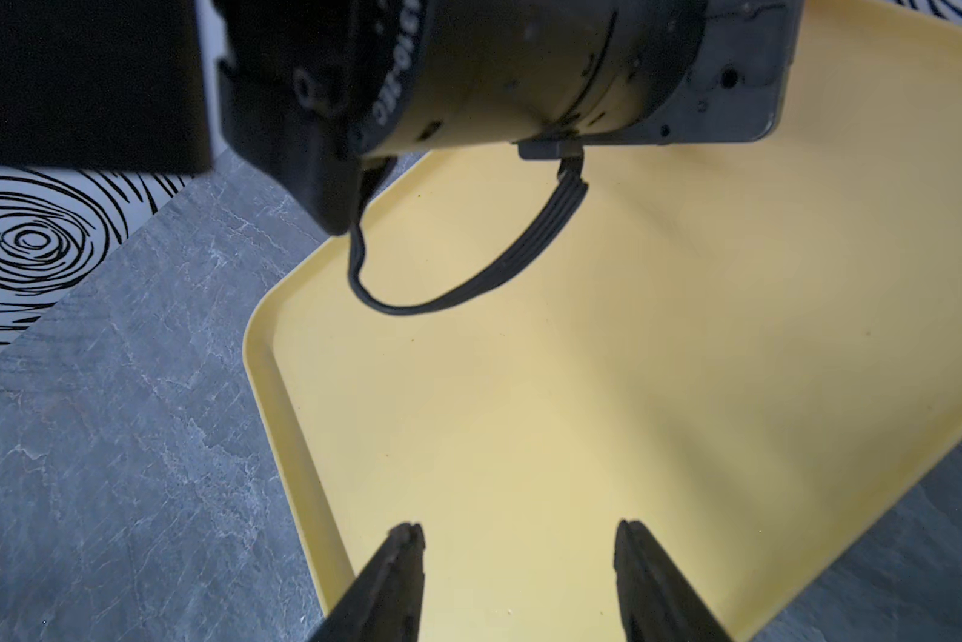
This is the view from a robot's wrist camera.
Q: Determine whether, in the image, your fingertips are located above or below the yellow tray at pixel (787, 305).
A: below
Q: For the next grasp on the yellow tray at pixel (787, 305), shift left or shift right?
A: right
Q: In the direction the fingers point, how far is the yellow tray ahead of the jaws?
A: 96mm
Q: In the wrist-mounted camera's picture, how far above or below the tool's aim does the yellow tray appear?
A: up: 10mm
